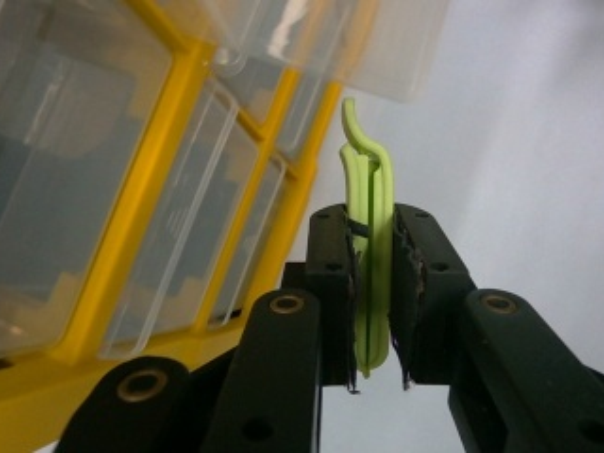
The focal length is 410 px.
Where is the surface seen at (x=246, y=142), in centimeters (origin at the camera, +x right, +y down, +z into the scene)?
(-3.0, -4.6, 22.9)

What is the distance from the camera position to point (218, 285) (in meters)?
0.25

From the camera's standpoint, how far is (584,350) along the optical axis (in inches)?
11.95

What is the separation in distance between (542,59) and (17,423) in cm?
41.1

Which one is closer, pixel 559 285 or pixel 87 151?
pixel 87 151

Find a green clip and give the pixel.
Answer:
(369, 246)

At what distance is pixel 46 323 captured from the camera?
0.469ft

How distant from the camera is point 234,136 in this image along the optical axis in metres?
0.21

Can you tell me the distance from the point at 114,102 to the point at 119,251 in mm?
52

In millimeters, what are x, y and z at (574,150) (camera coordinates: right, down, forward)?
(226, -63, 323)

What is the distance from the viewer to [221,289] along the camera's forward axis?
0.821 feet

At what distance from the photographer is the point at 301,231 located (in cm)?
35.6

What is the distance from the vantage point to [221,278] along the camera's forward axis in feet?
0.81

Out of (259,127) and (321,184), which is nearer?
(259,127)

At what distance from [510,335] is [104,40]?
0.13m

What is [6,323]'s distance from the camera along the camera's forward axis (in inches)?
5.18

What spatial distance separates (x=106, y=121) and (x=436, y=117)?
0.931ft

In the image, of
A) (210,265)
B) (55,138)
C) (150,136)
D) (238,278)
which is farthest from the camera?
(238,278)
